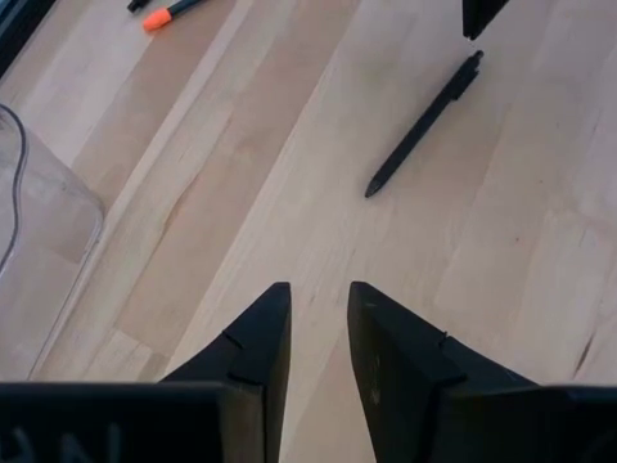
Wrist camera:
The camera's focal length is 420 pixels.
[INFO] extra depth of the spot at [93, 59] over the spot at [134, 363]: 6 cm
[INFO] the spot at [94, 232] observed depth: 29 cm
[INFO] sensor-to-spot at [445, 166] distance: 31 cm
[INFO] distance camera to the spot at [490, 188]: 30 cm
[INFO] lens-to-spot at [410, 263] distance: 29 cm
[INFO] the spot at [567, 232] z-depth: 30 cm
